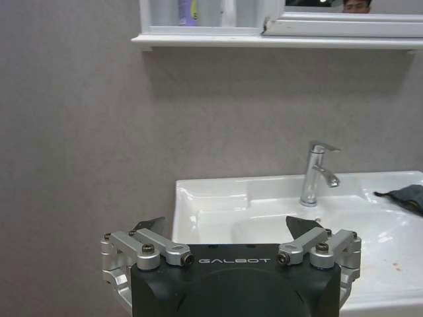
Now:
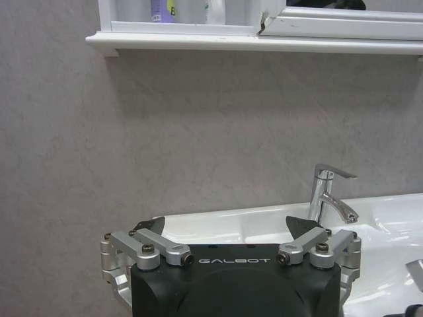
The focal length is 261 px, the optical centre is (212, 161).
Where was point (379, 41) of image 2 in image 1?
[364, 39]
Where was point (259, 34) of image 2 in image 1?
[262, 34]
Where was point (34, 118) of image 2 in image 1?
[87, 99]
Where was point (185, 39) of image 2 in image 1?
[204, 40]
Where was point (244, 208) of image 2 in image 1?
[250, 177]
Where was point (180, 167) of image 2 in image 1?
[198, 141]
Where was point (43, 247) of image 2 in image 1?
[91, 201]
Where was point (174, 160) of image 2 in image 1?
[193, 135]
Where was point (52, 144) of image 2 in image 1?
[100, 120]
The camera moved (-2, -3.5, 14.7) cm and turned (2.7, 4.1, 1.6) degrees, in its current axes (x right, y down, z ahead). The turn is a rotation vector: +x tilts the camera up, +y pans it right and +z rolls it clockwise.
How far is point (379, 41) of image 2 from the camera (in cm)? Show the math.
Match in image 1: (364, 39)
Lens distortion: small
Without the rotation = (364, 39) rotated by (-2.7, -4.1, -1.6) degrees = (334, 54)
Shift in x = 334 - 379 = -45 px
Pixels from centre = 334 - 212 = 122 px
Depth = (focal length × move right - pixels from centre × move ahead) / shift = (261 × (-2) - 122 × 14.7) / (-45) = (-522 - 1793.4) / (-45) = -2315.4 / (-45) = 51.5 cm
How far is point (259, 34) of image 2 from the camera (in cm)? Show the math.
Match in image 1: (262, 34)
Lens distortion: small
Without the rotation = (262, 34) rotated by (-2.7, -4.1, -1.6) degrees = (239, 49)
Shift in x = 239 - 259 = -20 px
Pixels from centre = 239 - 212 = 27 px
Depth = (focal length × move right - pixels from centre × move ahead) / shift = (261 × (-2) - 27 × 14.7) / (-20) = (-522 - 396.9) / (-20) = -918.9 / (-20) = 45.9 cm
